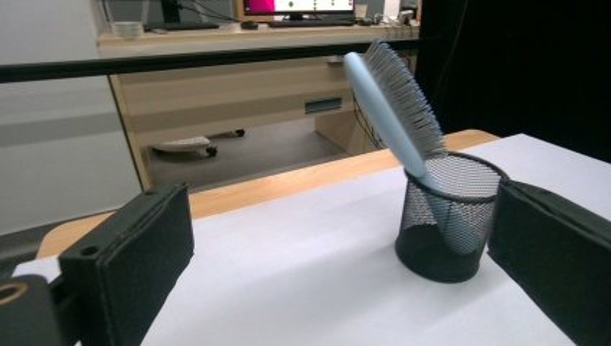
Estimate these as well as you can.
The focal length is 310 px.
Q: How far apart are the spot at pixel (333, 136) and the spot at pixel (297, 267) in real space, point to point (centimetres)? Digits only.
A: 180.1
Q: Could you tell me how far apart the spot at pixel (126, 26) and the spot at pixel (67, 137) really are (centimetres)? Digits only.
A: 45.4
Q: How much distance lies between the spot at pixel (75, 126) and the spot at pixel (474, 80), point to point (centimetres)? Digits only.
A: 166.7
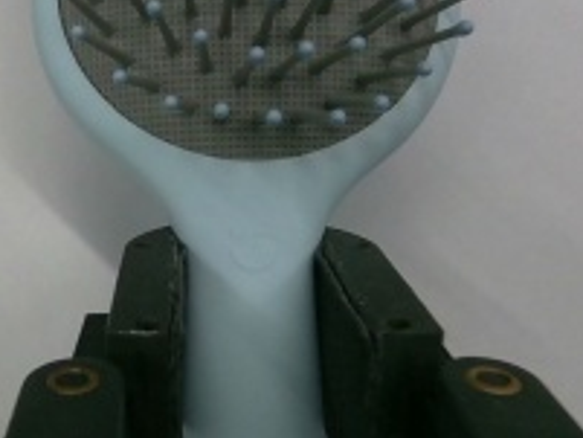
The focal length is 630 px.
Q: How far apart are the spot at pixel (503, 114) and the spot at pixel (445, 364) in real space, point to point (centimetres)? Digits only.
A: 9.6
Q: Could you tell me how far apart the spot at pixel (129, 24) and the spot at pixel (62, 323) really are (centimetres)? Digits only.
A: 6.3
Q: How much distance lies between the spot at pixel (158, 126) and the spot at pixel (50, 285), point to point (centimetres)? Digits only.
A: 5.3
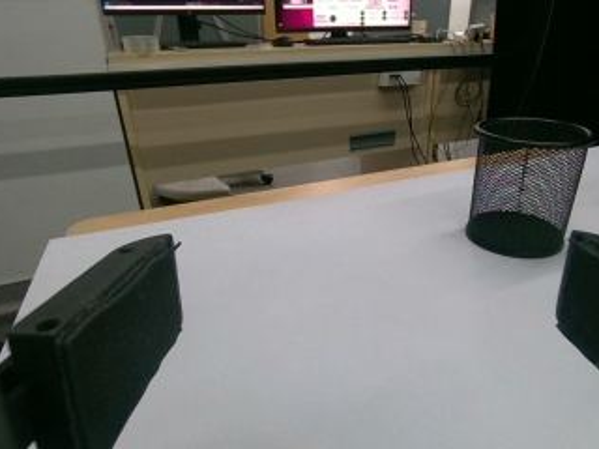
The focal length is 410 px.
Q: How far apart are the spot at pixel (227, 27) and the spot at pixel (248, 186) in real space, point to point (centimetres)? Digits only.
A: 80.3
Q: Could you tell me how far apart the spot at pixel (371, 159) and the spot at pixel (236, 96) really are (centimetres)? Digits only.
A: 65.6
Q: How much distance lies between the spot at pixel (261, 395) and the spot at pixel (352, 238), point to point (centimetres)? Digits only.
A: 18.8
